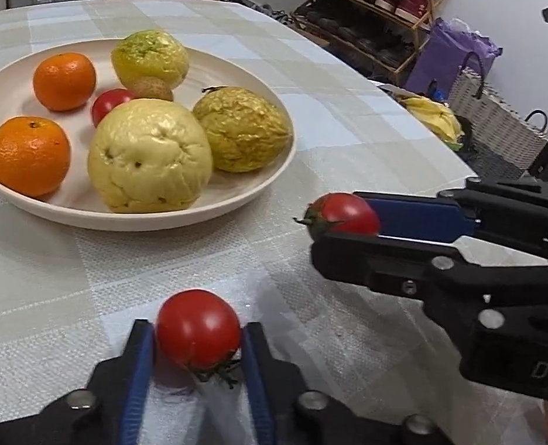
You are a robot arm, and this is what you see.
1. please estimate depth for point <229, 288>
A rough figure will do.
Maybe 170 mm.
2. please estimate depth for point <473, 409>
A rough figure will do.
Maybe 163 mm.
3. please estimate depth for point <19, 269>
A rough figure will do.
Maybe 138 mm.
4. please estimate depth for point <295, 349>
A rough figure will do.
Maybe 157 mm.
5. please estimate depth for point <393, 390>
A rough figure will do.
Maybe 157 mm.
